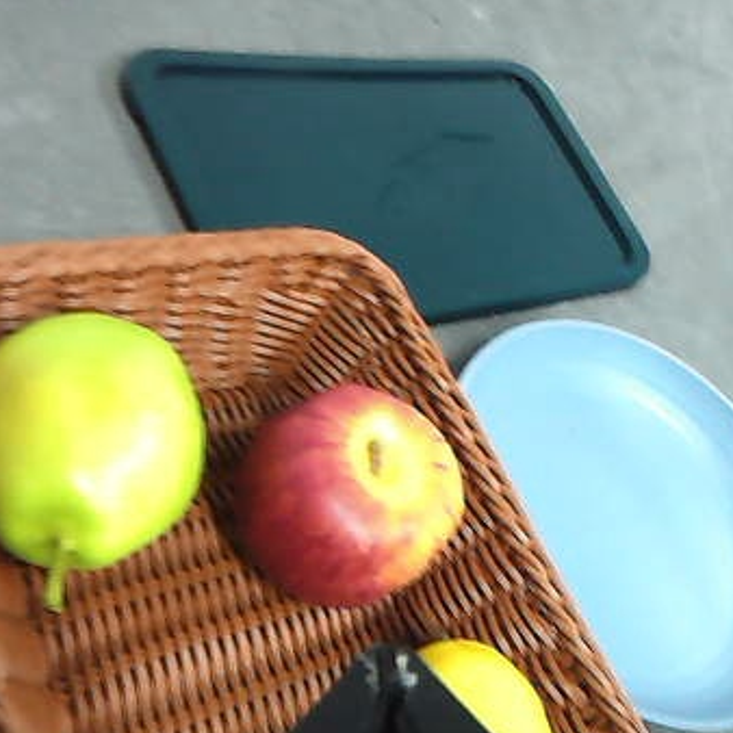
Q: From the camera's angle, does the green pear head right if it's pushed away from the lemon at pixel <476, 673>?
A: No
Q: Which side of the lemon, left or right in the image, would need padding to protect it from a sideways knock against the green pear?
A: Left
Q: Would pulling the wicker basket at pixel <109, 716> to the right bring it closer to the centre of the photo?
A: Yes
